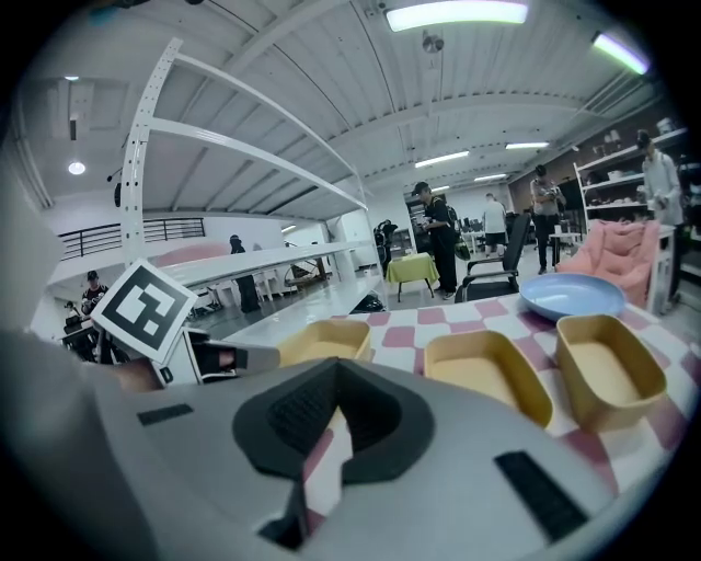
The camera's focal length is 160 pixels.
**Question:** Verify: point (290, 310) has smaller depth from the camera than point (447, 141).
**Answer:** yes

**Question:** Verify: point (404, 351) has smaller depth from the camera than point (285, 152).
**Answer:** yes

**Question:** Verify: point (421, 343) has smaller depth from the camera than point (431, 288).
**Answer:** yes

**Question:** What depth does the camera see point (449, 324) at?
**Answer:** about 306 millimetres

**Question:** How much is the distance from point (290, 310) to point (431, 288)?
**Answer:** about 2043 millimetres

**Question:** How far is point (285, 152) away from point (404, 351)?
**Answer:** about 1467 millimetres

